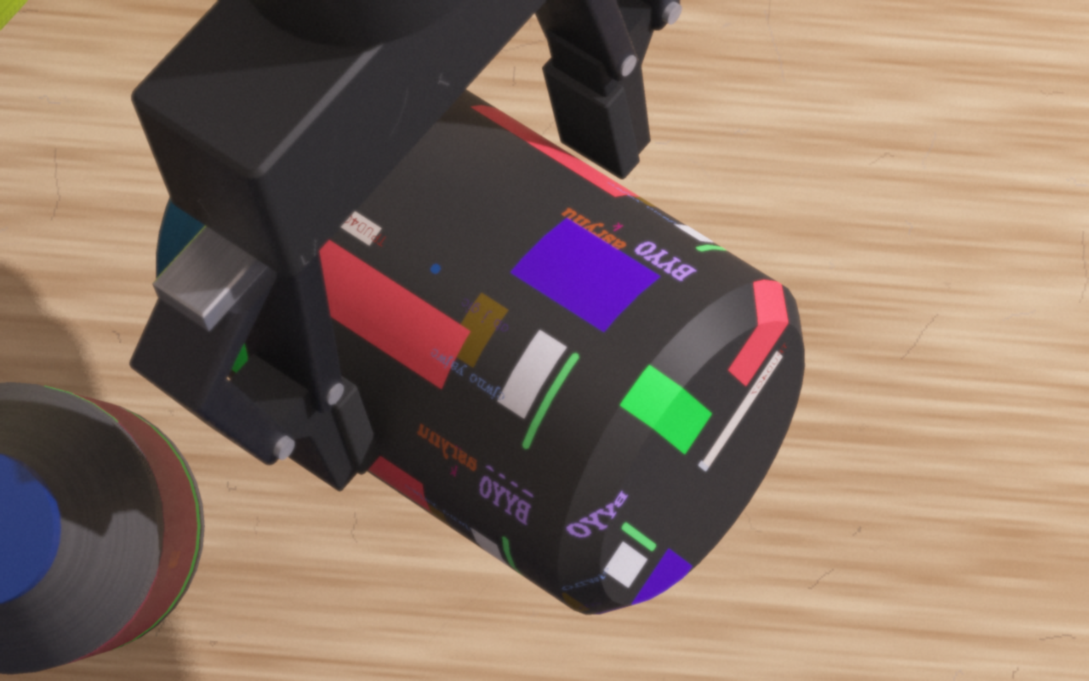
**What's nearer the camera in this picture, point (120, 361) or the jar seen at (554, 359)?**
Pretty sure it's the jar seen at (554, 359).

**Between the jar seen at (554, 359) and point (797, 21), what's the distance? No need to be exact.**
Straight line: 19cm.

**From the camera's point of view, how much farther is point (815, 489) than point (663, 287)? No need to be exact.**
Point (815, 489) is 15cm farther back.

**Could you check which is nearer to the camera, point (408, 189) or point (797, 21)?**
Looks like point (408, 189).

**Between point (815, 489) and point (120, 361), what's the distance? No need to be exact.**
16cm

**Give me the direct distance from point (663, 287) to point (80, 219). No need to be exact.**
Around 21cm, point to point.

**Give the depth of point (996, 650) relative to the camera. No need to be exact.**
The camera is 104cm from point (996, 650).

